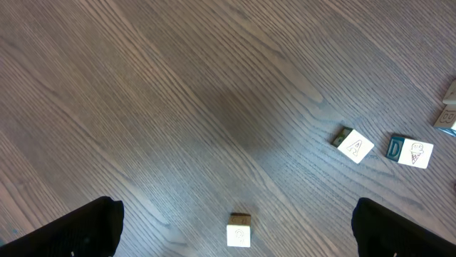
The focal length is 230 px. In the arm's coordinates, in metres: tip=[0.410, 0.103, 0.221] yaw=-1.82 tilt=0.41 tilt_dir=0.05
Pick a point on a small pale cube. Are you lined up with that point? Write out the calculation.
Small pale cube: at (239, 230)
Where the gripper would land: (249, 143)
Offset right in the picture: about -0.010 m
Offset up in the picture: about -0.112 m
Picture right, in the arm's axes = (cos(yaw), sin(yaw)) = (cos(-1.82), sin(-1.82)) = (-0.247, -0.969)
Picture up, in the arm's axes = (-sin(yaw), cos(yaw)) = (0.969, -0.247)
Move = offset right * picture right + offset up * picture up = -0.010 * (-0.247, -0.969) + (-0.112) * (0.969, -0.247) = (-0.106, 0.037) m
Goal = tip + move = (0.410, 0.103) + (-0.106, 0.037) = (0.304, 0.140) m
Distance to move = sqrt((-0.106)^2 + 0.037^2) = 0.112 m
Lined up (within 0.02 m)? 0.112 >= 0.02, so no
